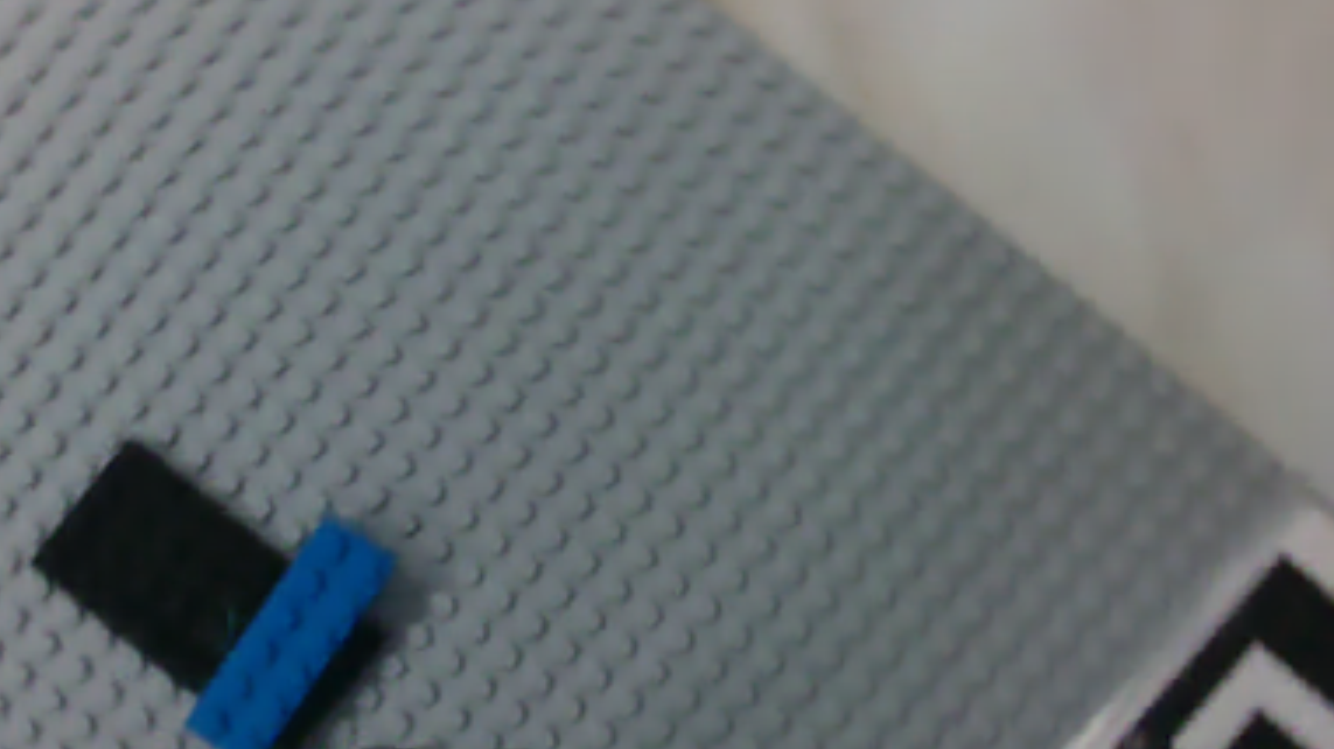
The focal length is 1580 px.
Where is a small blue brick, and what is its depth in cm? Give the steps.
Location: (341, 568)
Edges: (217, 748), (362, 538)
Size in pixels = sqrt((362 - 217)^2 + (748 - 538)^2) = 255 px
True size: about 4.8 cm
Depth = focal length * true size / size in pixels = 1580 * 4.8 / 255 = 29.7 cm
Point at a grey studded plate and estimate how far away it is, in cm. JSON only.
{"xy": [309, 183], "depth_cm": 30.3}
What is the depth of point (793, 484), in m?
0.304
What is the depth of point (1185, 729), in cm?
30.3
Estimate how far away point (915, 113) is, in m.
0.301
